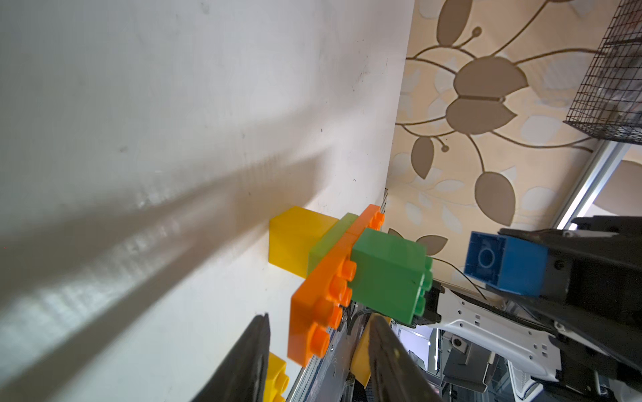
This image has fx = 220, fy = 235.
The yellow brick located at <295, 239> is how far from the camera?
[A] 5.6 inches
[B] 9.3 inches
[A]
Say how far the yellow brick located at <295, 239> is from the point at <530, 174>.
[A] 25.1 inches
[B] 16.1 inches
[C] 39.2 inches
[A]
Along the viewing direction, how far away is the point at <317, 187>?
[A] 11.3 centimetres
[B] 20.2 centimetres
[B]
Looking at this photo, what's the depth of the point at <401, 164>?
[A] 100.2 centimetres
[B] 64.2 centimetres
[B]
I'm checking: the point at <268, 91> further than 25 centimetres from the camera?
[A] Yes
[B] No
[B]
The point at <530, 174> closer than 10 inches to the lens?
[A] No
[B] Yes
[A]
